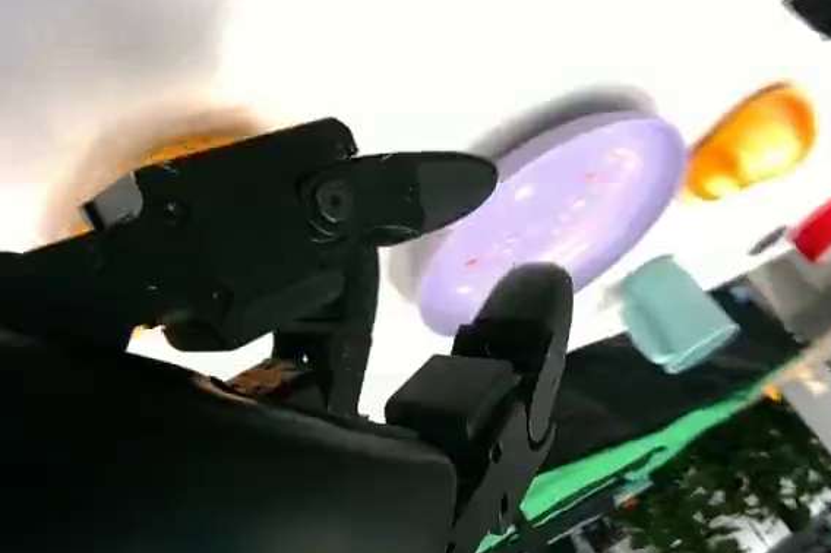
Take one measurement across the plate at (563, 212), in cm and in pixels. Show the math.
Physical size: about 18.0 cm
Edges: (420, 314), (671, 126)
Size in the image = sqrt((671 - 420)^2 + (314 - 126)^2) = 314 px
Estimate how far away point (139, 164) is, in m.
0.202
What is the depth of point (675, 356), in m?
0.528
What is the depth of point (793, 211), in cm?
67.3
